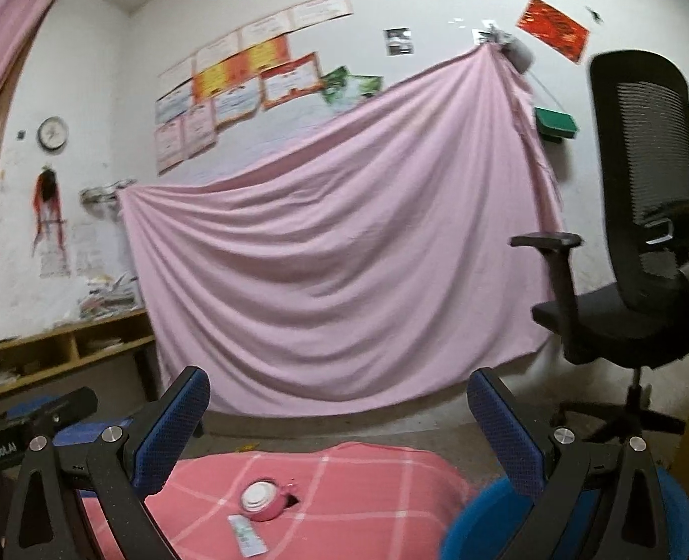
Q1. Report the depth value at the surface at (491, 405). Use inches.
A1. 3.5 in

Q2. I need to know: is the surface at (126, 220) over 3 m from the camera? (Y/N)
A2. N

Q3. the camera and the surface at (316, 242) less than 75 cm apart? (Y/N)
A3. N

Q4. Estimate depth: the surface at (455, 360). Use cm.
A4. 99.2 cm

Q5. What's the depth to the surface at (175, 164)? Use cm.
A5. 122.7 cm

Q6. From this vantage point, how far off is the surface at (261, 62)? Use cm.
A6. 109.0 cm

